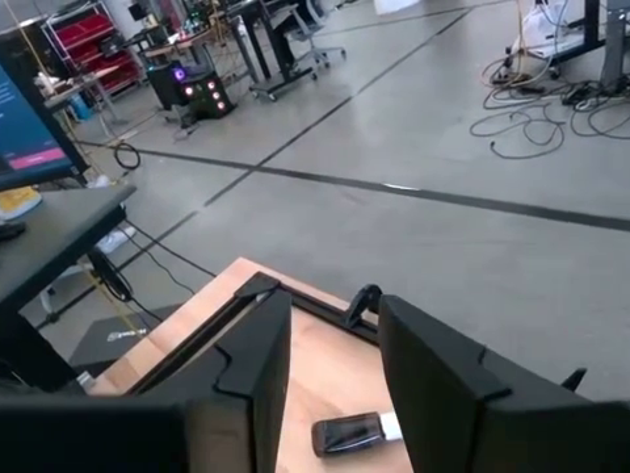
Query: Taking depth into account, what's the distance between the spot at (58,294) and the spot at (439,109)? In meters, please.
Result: 2.77 metres
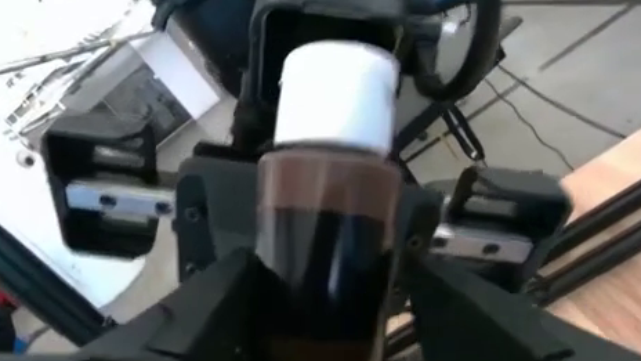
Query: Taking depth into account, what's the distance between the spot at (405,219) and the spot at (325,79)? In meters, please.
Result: 0.06 metres
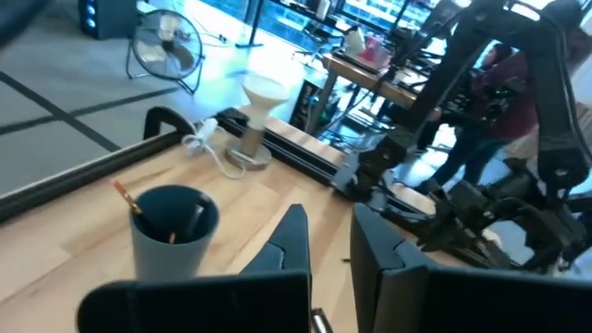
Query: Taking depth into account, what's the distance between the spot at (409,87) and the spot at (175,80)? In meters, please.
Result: 2.04 metres
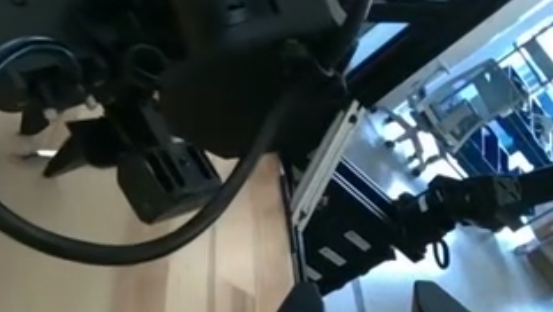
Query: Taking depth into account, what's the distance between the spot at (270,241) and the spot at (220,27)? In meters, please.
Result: 0.35 metres
